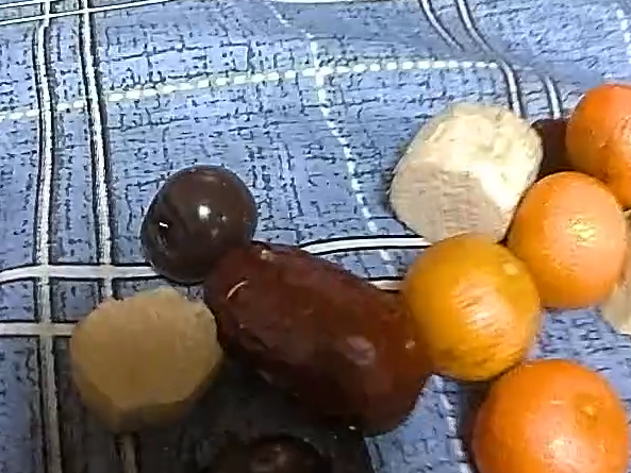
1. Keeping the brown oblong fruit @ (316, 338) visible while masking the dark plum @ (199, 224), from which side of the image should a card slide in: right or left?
left
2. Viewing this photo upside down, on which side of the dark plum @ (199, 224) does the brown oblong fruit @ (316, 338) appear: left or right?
left
